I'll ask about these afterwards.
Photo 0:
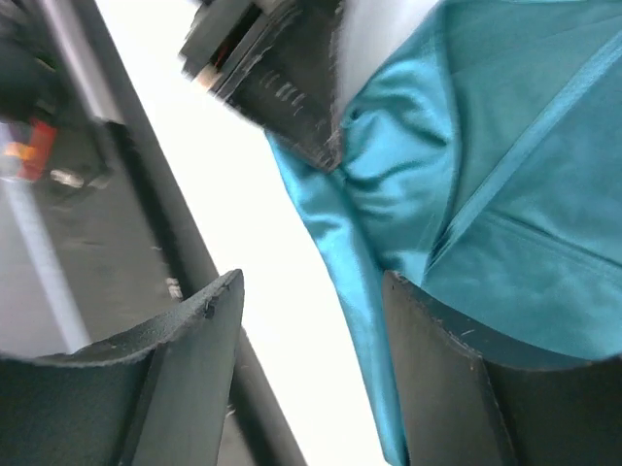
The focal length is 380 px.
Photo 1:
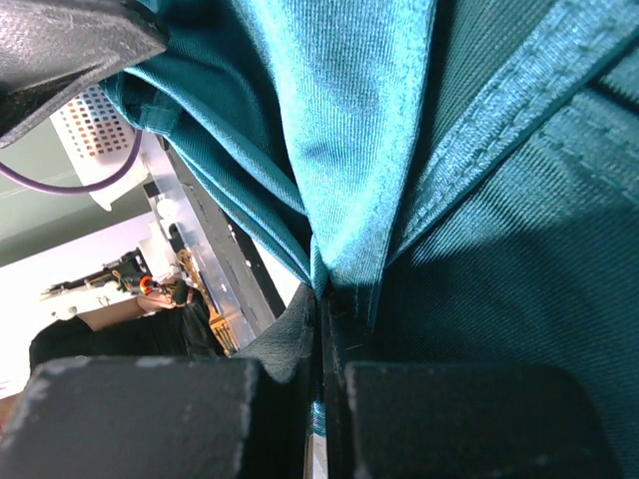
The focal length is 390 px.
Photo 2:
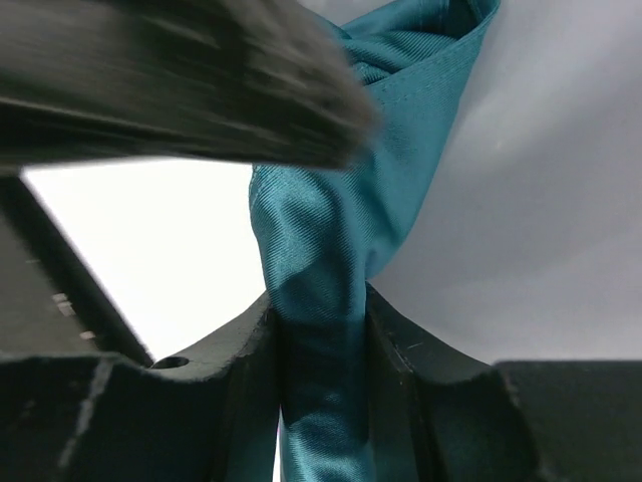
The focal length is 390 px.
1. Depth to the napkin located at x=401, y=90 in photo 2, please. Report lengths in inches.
It's roughly 4.0 in from the lens.
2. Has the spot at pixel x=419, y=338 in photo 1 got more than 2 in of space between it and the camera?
yep
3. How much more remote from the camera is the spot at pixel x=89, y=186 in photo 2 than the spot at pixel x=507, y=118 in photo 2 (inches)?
Looks like 3.6 in.
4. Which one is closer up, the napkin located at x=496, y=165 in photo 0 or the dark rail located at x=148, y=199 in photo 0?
The napkin is closer.
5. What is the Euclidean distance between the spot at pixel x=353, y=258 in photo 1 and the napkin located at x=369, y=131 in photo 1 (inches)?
1.3 in
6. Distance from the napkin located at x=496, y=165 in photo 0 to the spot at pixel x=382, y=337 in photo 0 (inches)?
4.4 in
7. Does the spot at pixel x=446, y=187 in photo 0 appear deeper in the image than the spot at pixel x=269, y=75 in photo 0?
yep
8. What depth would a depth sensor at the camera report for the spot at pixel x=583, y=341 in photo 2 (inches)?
Depth: 4.8 in.
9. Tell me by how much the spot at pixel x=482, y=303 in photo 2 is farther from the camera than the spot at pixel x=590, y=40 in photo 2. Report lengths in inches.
The gap is 1.3 in.
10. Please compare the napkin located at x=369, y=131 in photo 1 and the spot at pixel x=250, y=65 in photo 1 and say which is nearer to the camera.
The napkin located at x=369, y=131 in photo 1 is in front.
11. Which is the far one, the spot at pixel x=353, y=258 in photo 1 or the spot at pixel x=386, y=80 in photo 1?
Probably the spot at pixel x=353, y=258 in photo 1.
